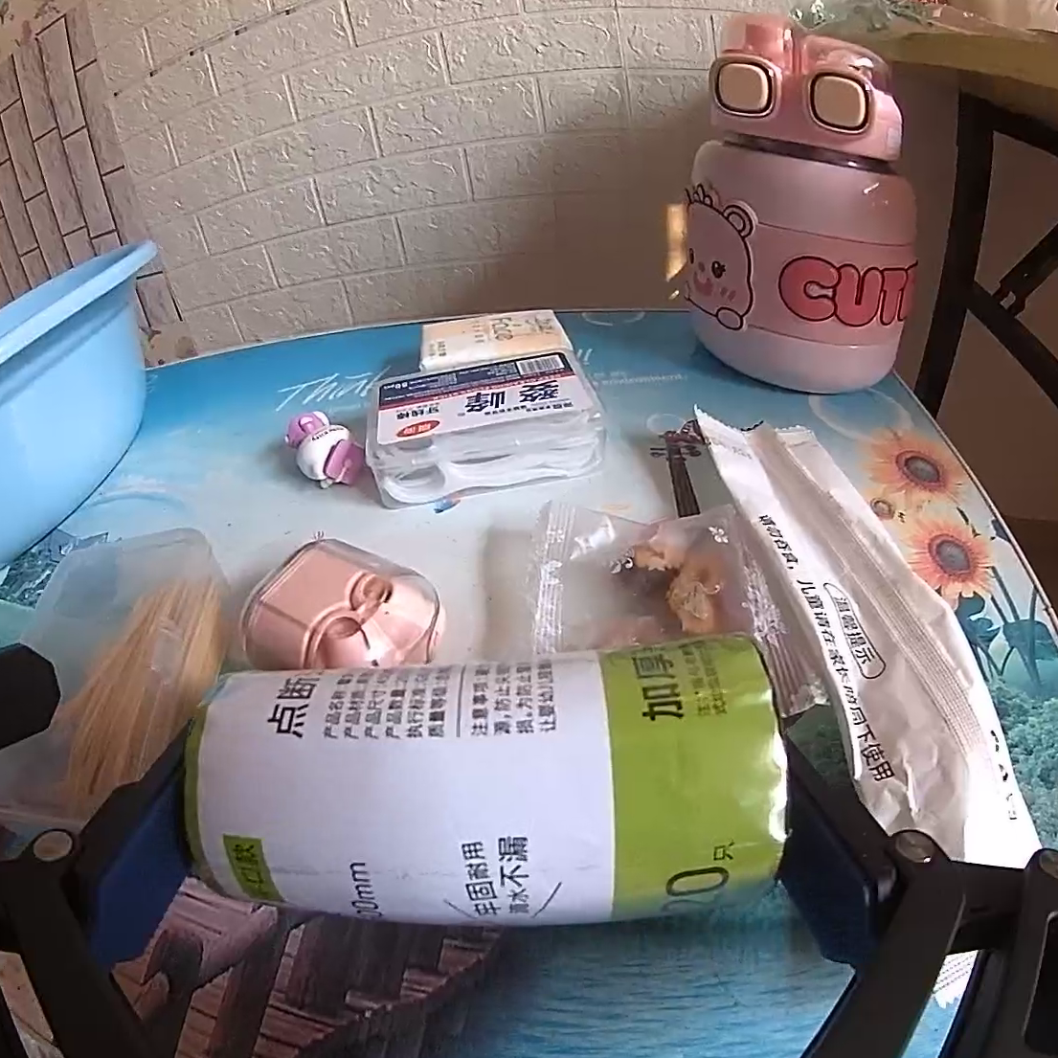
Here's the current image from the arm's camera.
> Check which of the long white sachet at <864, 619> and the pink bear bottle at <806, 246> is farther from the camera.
The pink bear bottle, I'd say.
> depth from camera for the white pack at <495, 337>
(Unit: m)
Maybe 0.234 metres.
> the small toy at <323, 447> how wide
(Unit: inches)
My estimate is 0.9 inches.
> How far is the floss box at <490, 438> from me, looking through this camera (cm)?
Close to 18.2 centimetres.
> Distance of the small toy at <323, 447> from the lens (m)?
Looks like 0.202 metres.
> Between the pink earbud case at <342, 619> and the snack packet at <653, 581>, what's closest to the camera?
Pretty sure it's the pink earbud case.
